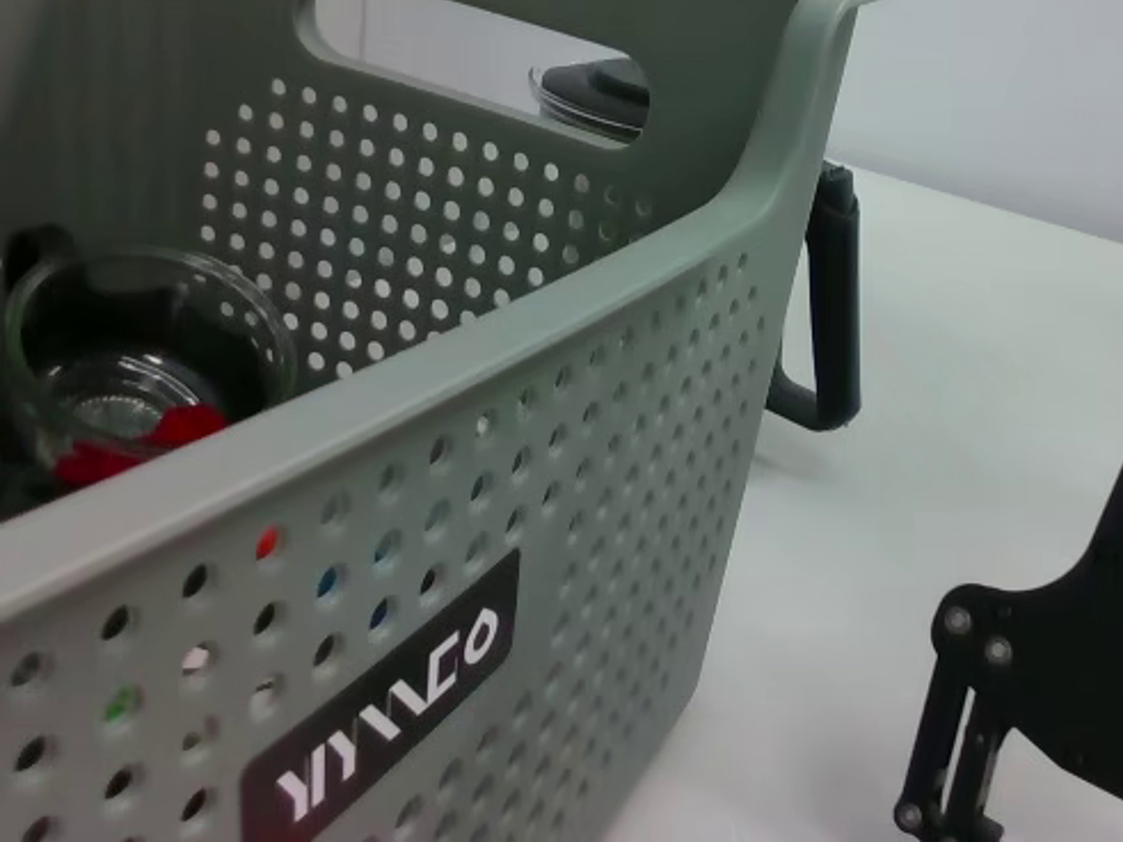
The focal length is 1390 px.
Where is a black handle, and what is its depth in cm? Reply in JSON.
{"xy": [819, 408], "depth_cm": 47.9}
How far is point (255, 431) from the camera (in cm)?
14.9
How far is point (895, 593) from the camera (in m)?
0.437
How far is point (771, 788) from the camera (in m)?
0.347
